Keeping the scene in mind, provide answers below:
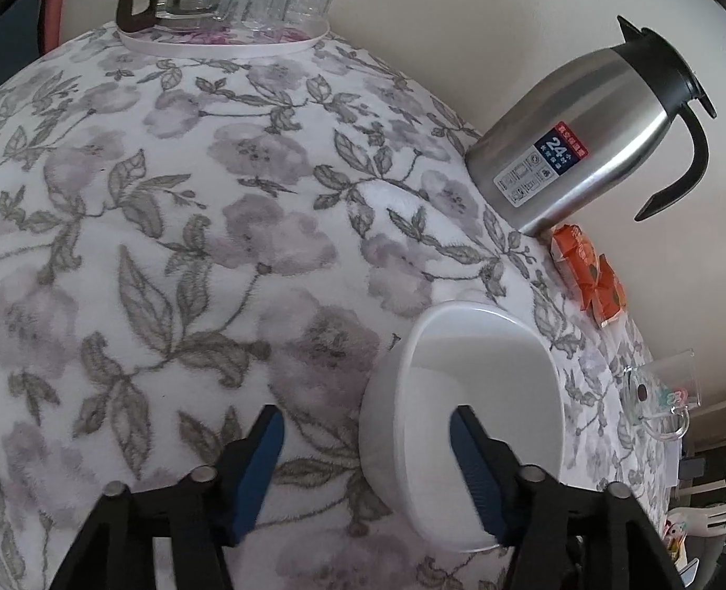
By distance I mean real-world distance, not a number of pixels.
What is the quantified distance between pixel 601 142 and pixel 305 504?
0.344 m

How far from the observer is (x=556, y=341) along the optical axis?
262mm

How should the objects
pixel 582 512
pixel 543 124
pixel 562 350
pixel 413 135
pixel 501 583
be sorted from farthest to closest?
1. pixel 413 135
2. pixel 562 350
3. pixel 543 124
4. pixel 501 583
5. pixel 582 512

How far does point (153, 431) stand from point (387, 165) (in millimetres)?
245

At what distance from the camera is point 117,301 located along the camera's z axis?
12.7cm

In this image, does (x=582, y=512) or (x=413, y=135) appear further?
(x=413, y=135)

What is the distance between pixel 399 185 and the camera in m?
0.247

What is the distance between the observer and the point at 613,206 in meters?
0.349

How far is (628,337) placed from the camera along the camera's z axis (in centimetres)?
37.3

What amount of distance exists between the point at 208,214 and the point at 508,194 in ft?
0.860

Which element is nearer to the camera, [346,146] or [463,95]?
[346,146]

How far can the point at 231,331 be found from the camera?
149 mm

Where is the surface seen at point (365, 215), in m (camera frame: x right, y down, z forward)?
(0.002, -0.055, 0.215)

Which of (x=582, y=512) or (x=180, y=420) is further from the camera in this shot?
(x=180, y=420)

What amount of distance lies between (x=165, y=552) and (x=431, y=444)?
0.516 ft

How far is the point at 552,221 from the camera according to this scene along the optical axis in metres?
0.289

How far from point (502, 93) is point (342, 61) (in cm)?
20.6

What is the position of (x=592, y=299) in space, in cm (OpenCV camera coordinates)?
(26.6, -0.1, 30.4)

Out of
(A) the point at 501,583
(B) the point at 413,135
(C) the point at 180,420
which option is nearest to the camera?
(C) the point at 180,420

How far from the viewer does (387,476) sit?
105mm

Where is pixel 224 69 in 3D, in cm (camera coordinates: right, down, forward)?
(-12.7, -21.5, 22.6)

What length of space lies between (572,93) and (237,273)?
0.297 m

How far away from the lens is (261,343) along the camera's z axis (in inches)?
6.02
